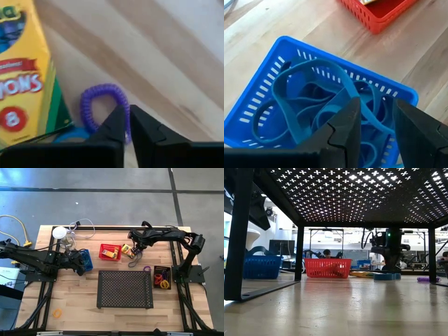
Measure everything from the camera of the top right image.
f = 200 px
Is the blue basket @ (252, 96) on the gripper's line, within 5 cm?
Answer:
no
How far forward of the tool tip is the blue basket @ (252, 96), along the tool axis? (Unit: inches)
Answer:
~2.9 in
